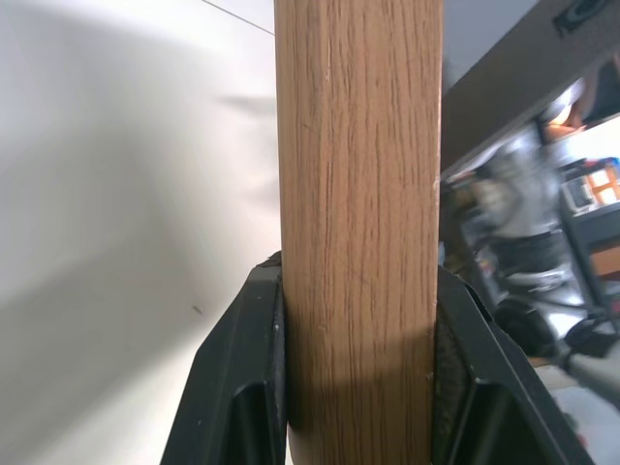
From where this photo was taken, how far away is the surface at <294, 377>?
Estimated at 7.3 centimetres.
How distant is the surface at <349, 315> from the surface at <294, 377>?
About 1.8 centimetres apart.
Checking: how far is the surface at <284, 431> from my camera right now?
That's 6.7 centimetres.
Estimate how far the surface at <475, 298> lies from the surface at <284, 431> in the physical scene.
Close to 4.5 centimetres.
